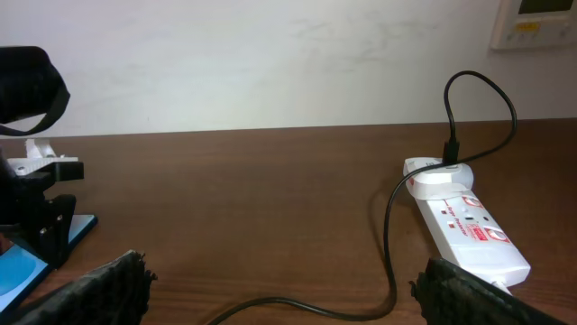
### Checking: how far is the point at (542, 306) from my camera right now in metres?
0.250 meters

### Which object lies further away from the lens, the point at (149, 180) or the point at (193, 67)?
the point at (193, 67)

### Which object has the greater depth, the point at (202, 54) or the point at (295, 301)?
the point at (202, 54)

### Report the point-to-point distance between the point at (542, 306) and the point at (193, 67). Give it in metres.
0.606 meters

